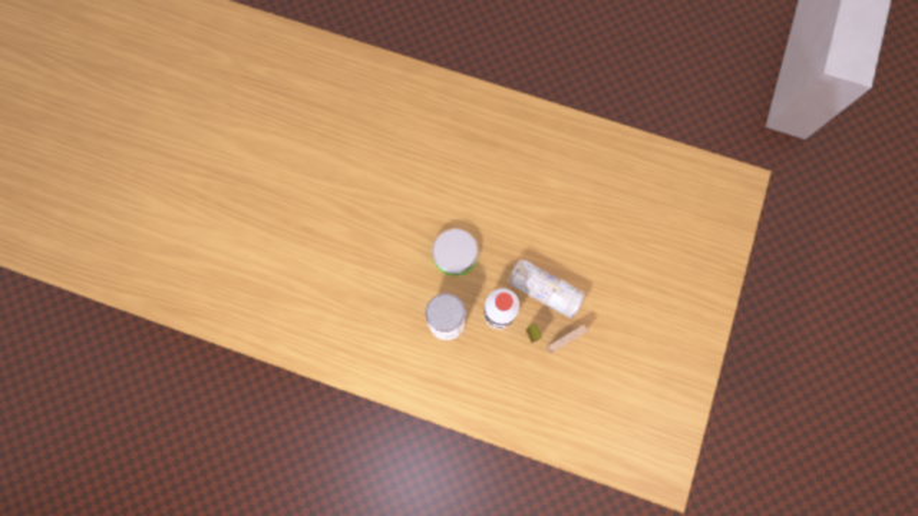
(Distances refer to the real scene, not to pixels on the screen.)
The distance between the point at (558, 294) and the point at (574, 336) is 3.0 inches.
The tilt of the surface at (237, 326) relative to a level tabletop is 0°.
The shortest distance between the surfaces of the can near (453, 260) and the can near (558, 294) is 2.7 inches.
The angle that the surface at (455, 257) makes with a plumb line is 90°.
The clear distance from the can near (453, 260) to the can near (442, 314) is 2.1 inches.
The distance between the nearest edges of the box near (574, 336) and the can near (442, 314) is 6.0 inches.
